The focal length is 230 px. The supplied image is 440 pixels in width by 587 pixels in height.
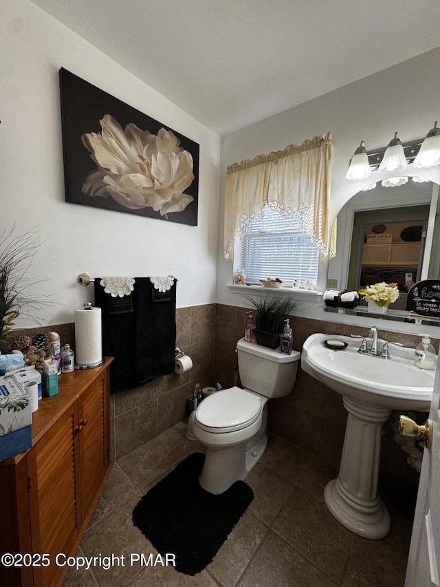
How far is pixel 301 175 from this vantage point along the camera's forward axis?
1.61m

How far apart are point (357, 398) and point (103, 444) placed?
143cm

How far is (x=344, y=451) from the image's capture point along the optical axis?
1.32 m

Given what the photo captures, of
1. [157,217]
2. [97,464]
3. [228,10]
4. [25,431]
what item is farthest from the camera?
[157,217]

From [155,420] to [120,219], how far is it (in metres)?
1.50

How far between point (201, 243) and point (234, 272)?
1.28 ft

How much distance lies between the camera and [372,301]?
1.39 m

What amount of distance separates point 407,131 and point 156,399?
2356 mm

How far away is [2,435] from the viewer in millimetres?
638

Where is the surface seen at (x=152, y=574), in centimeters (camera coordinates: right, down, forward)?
(-30, 124, 102)

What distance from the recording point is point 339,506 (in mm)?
1302

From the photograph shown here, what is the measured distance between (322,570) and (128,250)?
195 centimetres

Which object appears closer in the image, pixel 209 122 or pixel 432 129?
pixel 432 129

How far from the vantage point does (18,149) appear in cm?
109

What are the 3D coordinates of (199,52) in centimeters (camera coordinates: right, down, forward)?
(-12, -133, 128)

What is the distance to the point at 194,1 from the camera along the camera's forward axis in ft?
3.41

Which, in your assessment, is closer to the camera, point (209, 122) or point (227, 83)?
point (227, 83)

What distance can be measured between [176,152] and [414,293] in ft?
5.87

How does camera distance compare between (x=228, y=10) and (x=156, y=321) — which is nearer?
(x=228, y=10)

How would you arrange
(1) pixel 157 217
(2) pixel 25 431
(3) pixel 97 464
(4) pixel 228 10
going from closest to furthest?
(2) pixel 25 431 → (4) pixel 228 10 → (3) pixel 97 464 → (1) pixel 157 217

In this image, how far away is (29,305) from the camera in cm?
118

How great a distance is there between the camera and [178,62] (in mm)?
1343

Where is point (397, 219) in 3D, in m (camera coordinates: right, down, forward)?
(1.04, -0.43, 1.36)
